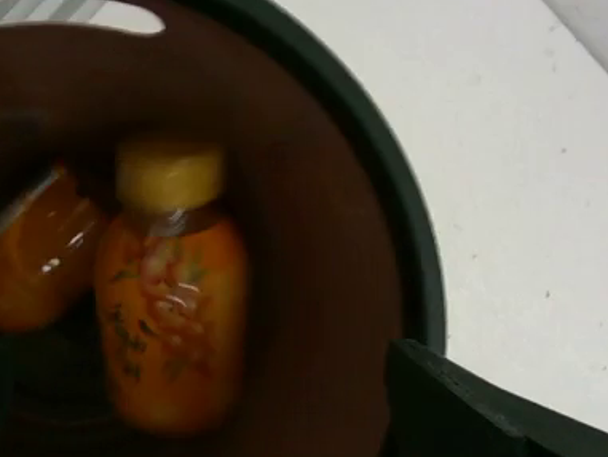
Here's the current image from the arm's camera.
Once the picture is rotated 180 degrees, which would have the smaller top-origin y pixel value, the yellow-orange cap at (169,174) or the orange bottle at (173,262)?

The orange bottle

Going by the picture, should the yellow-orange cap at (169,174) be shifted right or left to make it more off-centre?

Left

